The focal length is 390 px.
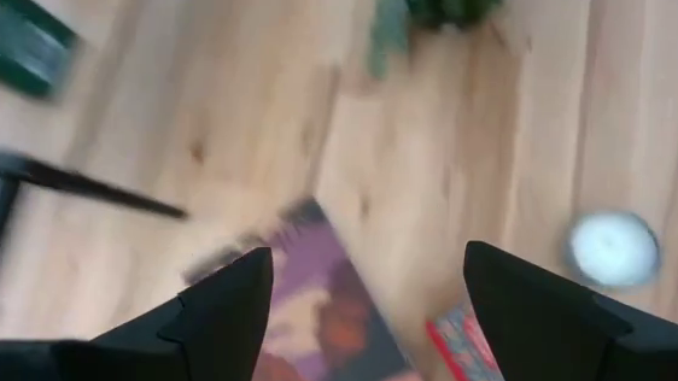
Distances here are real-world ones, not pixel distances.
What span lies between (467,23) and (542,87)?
9.8 cm

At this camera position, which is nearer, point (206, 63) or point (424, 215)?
point (424, 215)

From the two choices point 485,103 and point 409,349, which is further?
point 485,103

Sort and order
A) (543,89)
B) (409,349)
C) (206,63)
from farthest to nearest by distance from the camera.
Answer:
(206,63) → (543,89) → (409,349)

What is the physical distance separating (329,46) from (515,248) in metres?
0.27

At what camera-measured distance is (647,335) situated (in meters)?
0.06

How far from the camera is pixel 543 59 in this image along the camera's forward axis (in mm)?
369

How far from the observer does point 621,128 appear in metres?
0.34

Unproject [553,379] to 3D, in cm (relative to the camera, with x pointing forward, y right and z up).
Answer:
(6.8, 3.8, -3.3)

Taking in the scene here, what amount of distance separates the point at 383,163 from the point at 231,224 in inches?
6.34

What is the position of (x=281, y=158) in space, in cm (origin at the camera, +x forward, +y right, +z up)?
(39.4, -5.8, 3.2)

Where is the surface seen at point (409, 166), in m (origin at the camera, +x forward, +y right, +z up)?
(0.368, 0.066, 0.022)

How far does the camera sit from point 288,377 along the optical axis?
33.3 cm

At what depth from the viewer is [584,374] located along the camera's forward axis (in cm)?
6.1

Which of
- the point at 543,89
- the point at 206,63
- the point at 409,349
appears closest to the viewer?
the point at 409,349

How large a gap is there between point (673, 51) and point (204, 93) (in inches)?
17.79

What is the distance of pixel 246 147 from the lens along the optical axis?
40.5 centimetres

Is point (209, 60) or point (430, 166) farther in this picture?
point (209, 60)

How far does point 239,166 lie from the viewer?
40.1 cm

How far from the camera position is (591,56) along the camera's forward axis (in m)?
0.36

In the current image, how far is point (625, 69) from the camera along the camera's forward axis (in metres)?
0.35

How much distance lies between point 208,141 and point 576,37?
37.5 centimetres
